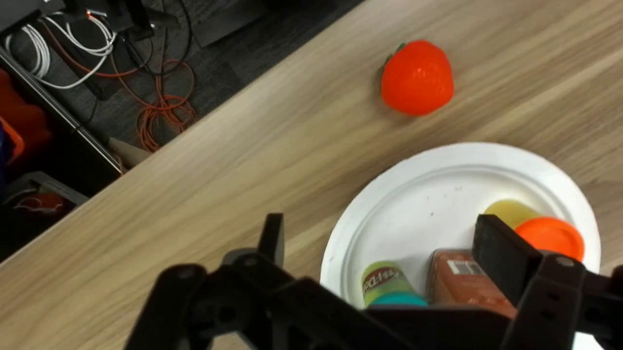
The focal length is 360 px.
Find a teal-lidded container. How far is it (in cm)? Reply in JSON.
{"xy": [386, 286], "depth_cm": 26.4}
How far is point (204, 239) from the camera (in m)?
0.301
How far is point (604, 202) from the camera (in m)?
0.284
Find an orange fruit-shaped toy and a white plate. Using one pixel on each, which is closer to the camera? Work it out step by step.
Orange fruit-shaped toy: at (416, 84), depth: about 21.7 cm
White plate: at (414, 210), depth: about 28.6 cm
Compare the depths: 21.7 < 28.6
Closer: orange fruit-shaped toy
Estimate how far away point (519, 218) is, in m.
0.261
